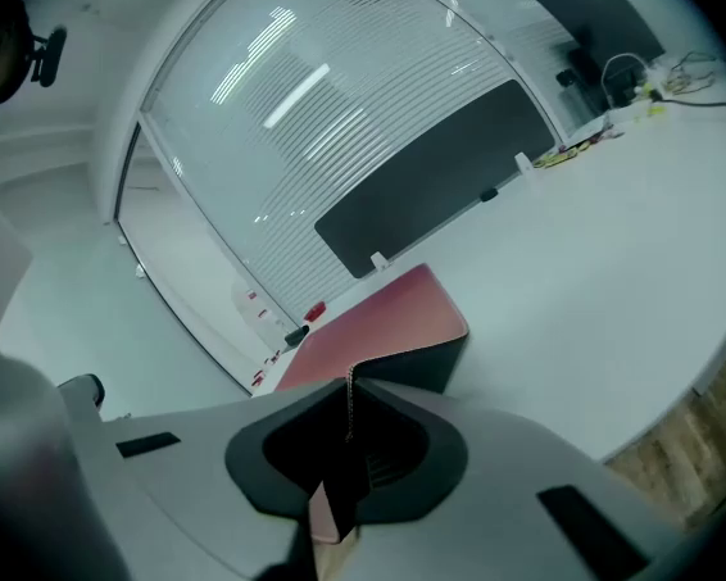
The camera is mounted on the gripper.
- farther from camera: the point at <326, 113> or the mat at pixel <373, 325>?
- the point at <326, 113>
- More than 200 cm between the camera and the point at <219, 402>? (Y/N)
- N
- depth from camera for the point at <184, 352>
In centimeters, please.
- 101.5 cm
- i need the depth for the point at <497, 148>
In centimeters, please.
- 40.7 cm
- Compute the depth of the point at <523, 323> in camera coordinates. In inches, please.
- 5.8 in
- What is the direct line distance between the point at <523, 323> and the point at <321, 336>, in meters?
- 0.424 m
